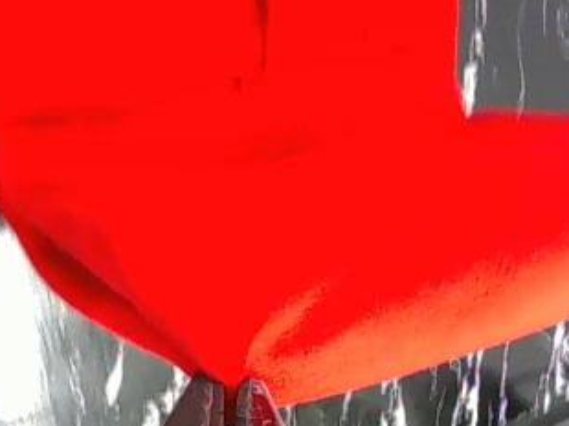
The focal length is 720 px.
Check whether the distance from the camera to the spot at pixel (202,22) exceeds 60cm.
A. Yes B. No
B
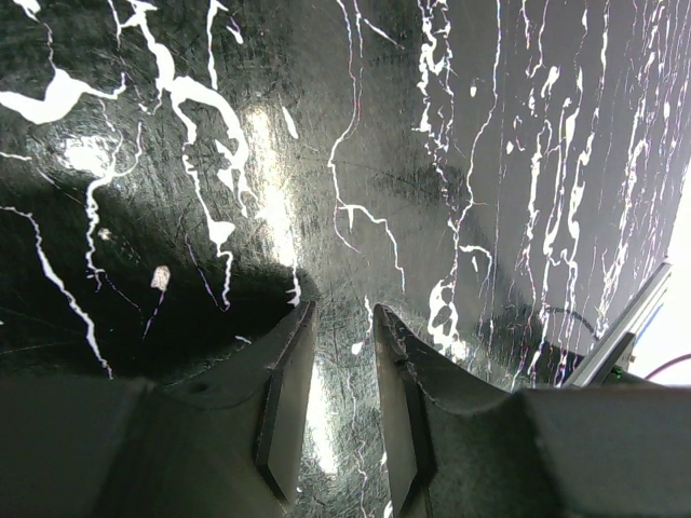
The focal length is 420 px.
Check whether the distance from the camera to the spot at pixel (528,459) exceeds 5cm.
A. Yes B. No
B
